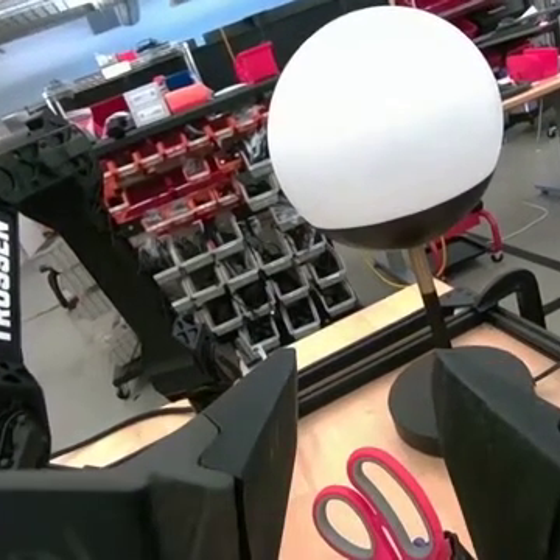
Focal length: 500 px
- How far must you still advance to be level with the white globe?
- Roughly 0.285 meters
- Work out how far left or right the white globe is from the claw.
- 0.041 meters to the right
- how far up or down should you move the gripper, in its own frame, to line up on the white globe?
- 0.035 meters up
